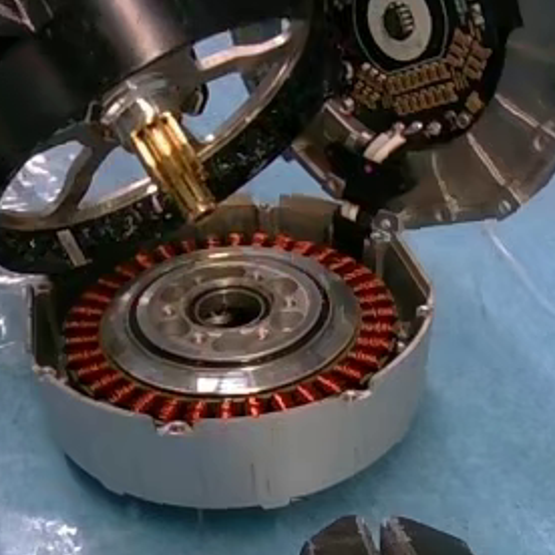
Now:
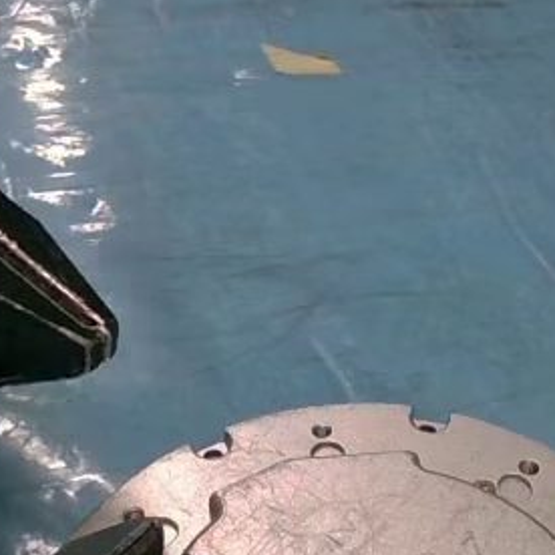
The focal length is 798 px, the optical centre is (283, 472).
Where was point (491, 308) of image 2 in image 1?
hidden
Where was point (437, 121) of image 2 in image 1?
hidden
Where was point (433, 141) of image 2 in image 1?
hidden
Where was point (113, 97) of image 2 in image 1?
hidden
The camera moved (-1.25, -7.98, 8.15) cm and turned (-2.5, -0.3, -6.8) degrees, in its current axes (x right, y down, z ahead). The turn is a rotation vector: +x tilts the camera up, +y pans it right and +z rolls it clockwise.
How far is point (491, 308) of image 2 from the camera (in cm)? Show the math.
Same point in image 1: hidden, so can't triangulate
Depth ≈ 20.2 cm
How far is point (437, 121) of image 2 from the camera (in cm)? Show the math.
Same point in image 1: hidden, so can't triangulate
Depth ≈ 26.8 cm
